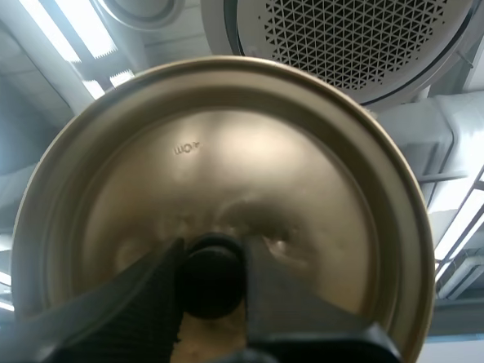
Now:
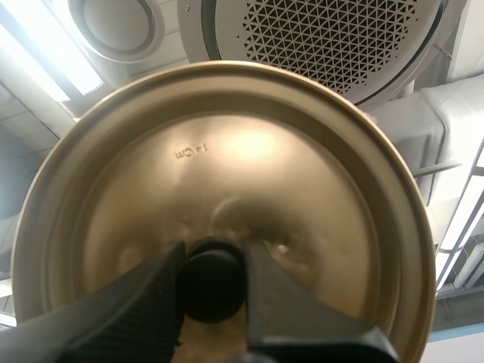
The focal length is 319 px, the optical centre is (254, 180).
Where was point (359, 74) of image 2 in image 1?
[376, 72]
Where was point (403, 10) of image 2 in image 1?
[431, 10]
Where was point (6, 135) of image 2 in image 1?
[12, 90]
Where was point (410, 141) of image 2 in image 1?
[416, 147]
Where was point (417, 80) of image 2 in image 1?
[433, 86]
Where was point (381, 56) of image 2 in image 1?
[401, 56]
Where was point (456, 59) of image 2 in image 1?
[475, 70]
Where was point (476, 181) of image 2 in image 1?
[477, 195]
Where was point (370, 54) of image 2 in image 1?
[390, 52]
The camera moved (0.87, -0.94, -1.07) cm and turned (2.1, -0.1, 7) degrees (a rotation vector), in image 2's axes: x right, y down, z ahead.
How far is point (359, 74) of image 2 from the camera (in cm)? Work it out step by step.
Match in image 1: (376, 72)
Lens distortion: small
Without the rotation = (376, 72) rotated by (-2.1, 0.1, -7) degrees = (362, 71)
Disparity in x = 362 - 359 = 3 px, too small to triangulate
Estimated depth ≈ 125.9 cm
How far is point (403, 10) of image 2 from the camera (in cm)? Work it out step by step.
Match in image 1: (431, 10)
Lens distortion: small
Without the rotation = (431, 10) rotated by (-2.1, 0.1, -7) degrees = (407, 5)
Disparity in y = 5 - 10 = -5 px, too small to triangulate
Estimated depth ≈ 107.0 cm
